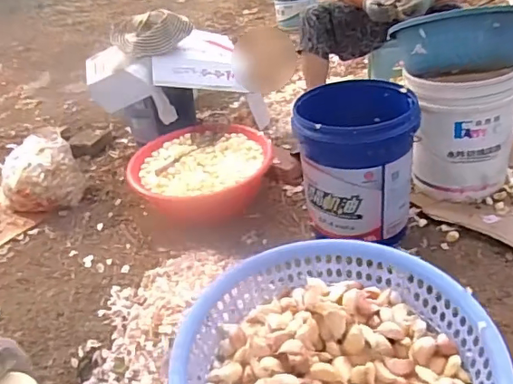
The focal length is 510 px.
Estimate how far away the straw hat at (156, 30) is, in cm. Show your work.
Endpoints: (111, 43), (192, 23)
Real size ~ 30.2 cm
Size in the image = sqrt((192 - 111)**2 + (43 - 23)**2) = 83 px
Depth = focal length * real size / size in the image = 510 * 30.2 / 83 = 185.6 cm
